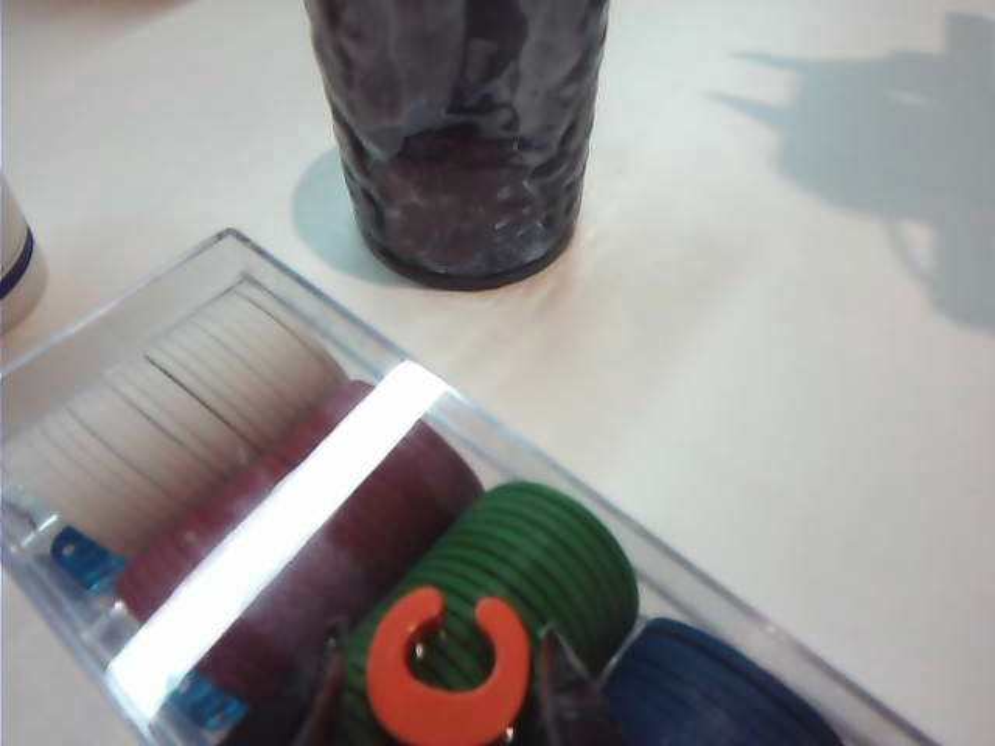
What's the along-axis gap between the gripper tips and the dark textured mug?
[A] 71 mm [B] 110 mm
Answer:
[B] 110 mm
In the gripper's camera frame: up or down to point at the dark textured mug?
[A] up [B] down
Answer:
[A] up
